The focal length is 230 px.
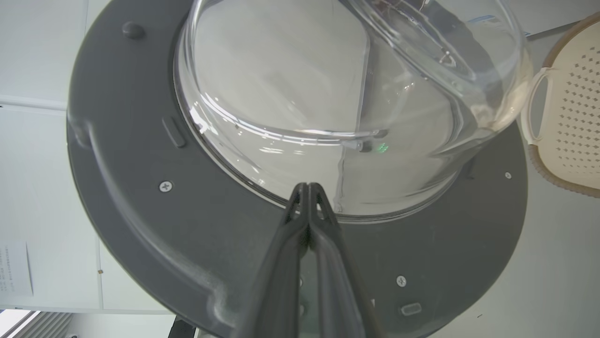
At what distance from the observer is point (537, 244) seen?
1.372 feet

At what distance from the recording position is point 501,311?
0.437m

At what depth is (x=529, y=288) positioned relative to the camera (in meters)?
0.411

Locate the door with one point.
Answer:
(141, 178)

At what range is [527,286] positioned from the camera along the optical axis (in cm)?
41.5
